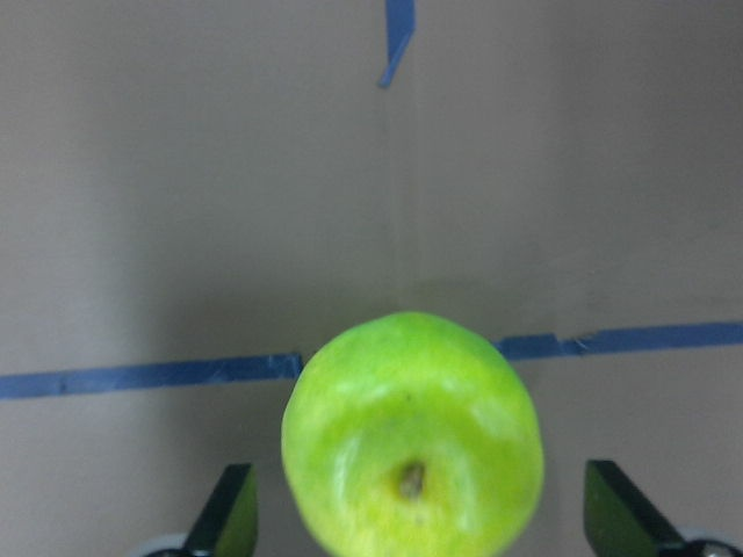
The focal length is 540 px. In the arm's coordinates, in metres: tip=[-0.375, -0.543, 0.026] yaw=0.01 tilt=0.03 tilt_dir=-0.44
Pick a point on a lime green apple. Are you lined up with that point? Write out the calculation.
Lime green apple: at (411, 443)
Spot straight below the gripper: (416, 473)
Error right in the image ≈ -0.003 m
Error up in the image ≈ 0.016 m
Image right, in the arm's axes = (cos(yaw), sin(yaw)) = (cos(0.01), sin(0.01)) = (1.000, 0.010)
Image up, in the arm's axes = (-sin(yaw), cos(yaw)) = (-0.010, 1.000)
Move = error right × image right + error up × image up = -0.003 × (1.000, 0.010) + 0.016 × (-0.010, 1.000) = (-0.003, 0.016) m
Goal = tip + move = (-0.375, -0.543) + (-0.003, 0.016) = (-0.378, -0.527) m
Length of the move = √((-0.003)² + 0.016²) = 0.016 m
Lined up (within 0.02 m)? 0.016 < 0.02, so yes
